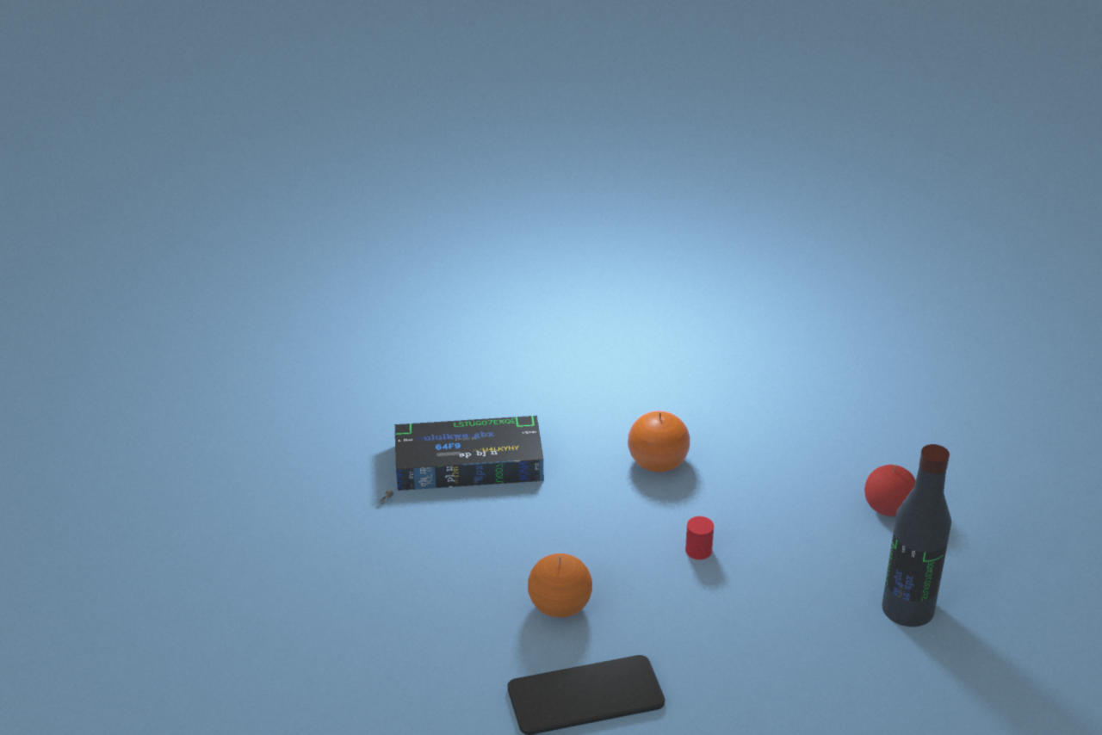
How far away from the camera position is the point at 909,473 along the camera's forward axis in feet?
6.495

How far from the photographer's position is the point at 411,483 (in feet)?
6.680

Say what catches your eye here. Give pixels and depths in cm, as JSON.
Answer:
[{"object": "phone", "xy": [585, 694], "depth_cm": 175.6}, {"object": "cylinder", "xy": [699, 537], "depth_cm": 191.7}]

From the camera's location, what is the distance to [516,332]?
7.607 feet

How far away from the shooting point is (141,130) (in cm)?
281.3

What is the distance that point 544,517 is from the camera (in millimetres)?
2000

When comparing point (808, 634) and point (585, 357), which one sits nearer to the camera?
point (808, 634)

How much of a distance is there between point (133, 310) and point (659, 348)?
0.768 m

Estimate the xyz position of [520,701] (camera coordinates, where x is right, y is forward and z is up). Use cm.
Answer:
(-3.3, 175.0, -35.9)

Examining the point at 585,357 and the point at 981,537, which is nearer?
the point at 981,537

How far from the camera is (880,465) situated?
207.8cm

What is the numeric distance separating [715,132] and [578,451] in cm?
89.9

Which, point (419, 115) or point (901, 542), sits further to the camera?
point (419, 115)

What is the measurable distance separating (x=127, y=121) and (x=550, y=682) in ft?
4.956

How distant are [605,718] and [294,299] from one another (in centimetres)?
91.7

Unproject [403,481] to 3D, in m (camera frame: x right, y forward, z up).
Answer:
(-0.185, 2.033, -0.143)

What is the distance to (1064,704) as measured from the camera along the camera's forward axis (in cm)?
175.3

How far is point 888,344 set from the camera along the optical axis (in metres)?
2.291
